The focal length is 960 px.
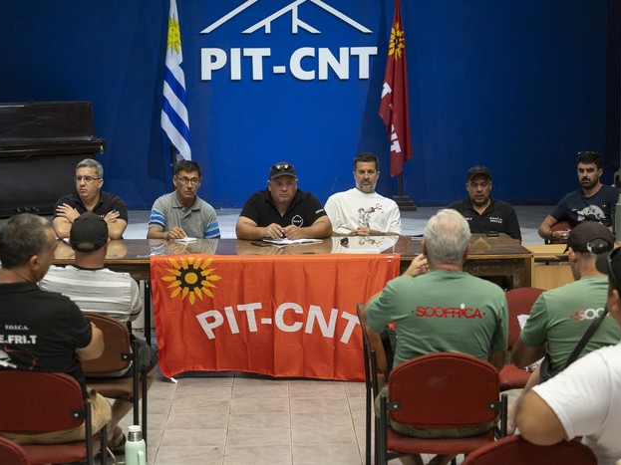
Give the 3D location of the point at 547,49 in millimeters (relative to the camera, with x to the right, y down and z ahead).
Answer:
(2916, -2255, 11795)

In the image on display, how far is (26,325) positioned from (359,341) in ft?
8.55

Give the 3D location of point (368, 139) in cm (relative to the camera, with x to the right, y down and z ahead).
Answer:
(72, -115, 1188)

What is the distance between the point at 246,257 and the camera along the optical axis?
5356 mm

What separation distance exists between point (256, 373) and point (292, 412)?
2.41 feet

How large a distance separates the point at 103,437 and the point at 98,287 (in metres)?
0.78

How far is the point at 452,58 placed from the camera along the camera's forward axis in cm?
1178

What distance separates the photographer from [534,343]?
10.9 feet

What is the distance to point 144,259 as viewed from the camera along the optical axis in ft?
17.6

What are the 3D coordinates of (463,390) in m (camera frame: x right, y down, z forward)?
(0.51, 0.53, 3.23)

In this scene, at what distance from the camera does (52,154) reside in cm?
1095

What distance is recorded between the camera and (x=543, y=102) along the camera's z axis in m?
11.9

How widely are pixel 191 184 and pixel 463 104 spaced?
6.42 m

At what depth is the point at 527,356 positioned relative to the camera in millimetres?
3394

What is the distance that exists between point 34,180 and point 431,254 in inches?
325

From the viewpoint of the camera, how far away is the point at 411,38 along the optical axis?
11.7 m

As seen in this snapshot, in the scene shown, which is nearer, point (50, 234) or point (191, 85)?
point (50, 234)

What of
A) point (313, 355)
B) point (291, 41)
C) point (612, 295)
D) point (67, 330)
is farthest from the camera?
point (291, 41)

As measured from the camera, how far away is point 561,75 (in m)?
11.9

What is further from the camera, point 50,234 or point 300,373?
point 300,373

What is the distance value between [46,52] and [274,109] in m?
2.88

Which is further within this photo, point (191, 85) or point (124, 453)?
point (191, 85)

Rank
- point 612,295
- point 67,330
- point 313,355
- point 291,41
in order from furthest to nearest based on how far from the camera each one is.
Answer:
1. point 291,41
2. point 313,355
3. point 67,330
4. point 612,295
